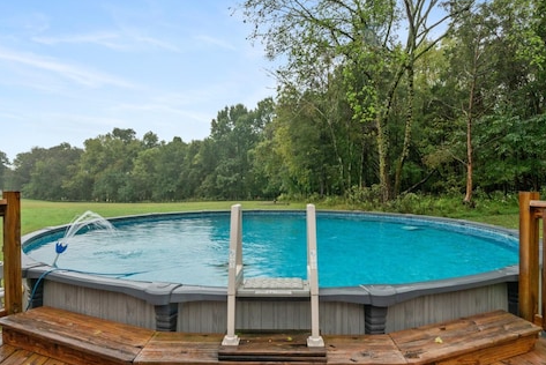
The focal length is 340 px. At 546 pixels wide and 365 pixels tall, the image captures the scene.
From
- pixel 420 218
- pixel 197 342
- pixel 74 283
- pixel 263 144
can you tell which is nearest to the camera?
pixel 197 342

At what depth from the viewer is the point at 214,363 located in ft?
6.00

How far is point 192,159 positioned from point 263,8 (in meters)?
21.0

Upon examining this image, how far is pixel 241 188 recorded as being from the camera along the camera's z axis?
27132 millimetres

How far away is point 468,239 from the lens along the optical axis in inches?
239

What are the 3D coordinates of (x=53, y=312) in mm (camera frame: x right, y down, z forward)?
(-1624, 963, 2489)

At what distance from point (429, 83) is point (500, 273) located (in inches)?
646

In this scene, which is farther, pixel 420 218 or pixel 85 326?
pixel 420 218

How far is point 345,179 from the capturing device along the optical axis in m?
15.5

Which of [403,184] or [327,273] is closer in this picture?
[327,273]

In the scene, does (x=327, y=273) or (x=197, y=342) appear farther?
(x=327, y=273)

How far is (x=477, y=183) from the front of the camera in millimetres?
12749

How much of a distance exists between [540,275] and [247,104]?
2799cm

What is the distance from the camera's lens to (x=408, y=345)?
6.54ft

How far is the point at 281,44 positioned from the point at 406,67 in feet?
13.2

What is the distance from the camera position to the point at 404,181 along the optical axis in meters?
15.5

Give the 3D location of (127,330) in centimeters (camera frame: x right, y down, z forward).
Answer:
(-96, 98, 221)

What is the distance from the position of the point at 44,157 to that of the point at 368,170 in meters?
39.6

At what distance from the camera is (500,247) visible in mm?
5245

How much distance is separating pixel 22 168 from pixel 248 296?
46.5 meters

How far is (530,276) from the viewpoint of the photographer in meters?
2.46

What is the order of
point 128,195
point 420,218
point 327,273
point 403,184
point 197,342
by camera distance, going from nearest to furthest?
point 197,342, point 327,273, point 420,218, point 403,184, point 128,195

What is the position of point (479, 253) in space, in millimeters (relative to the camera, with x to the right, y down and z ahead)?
(3205, 1103, 5239)
